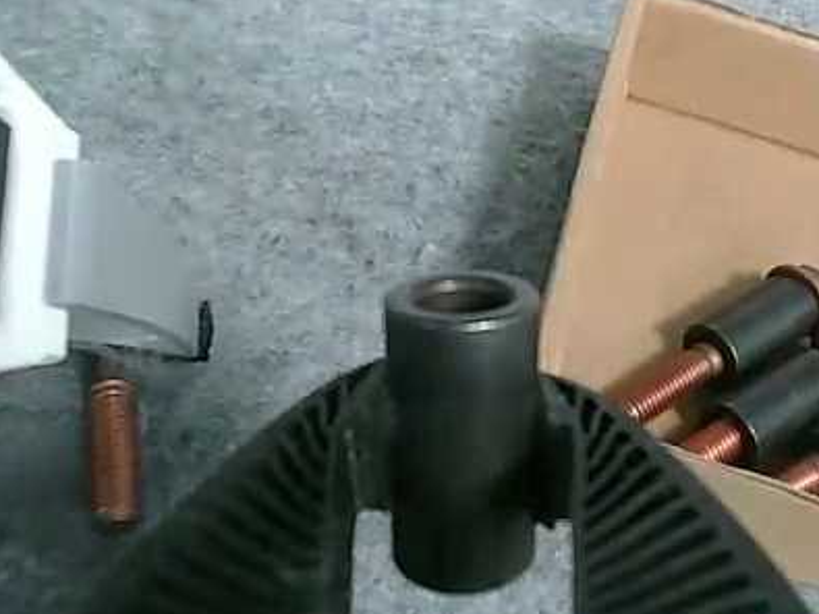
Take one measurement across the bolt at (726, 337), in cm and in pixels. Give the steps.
Actual size: about 1.4 cm
Edges: (714, 320), (747, 367)
Apparent size = sqrt((747 - 714)^2 + (367 - 320)^2) = 57 px
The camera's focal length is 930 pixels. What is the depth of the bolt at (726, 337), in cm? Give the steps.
Distance from the camera = focal length * actual size / apparent size = 930 * 1.4 / 57 = 22.8 cm
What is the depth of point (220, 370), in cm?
21.4
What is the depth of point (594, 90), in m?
0.314
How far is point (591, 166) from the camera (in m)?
0.226
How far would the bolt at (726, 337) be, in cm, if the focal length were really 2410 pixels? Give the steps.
Distance from the camera = focal length * actual size / apparent size = 2410 * 1.4 / 57 = 59.2 cm
